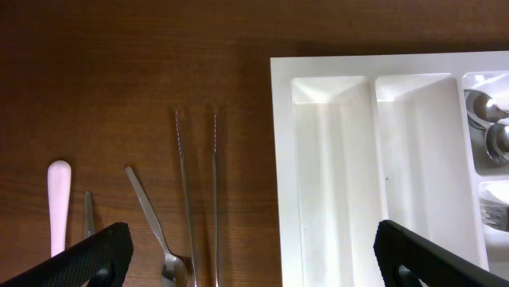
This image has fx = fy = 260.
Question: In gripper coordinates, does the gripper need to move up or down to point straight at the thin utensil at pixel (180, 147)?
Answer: down

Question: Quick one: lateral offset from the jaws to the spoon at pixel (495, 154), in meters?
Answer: 0.237 to the right

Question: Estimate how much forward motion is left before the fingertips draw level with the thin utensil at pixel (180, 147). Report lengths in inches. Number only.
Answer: 6.8

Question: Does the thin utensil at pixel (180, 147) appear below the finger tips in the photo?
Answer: no

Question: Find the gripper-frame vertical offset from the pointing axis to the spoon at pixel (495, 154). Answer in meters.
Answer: 0.047 down

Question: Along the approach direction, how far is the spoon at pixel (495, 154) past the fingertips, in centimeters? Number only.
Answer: 15.2

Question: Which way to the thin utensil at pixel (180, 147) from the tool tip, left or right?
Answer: left

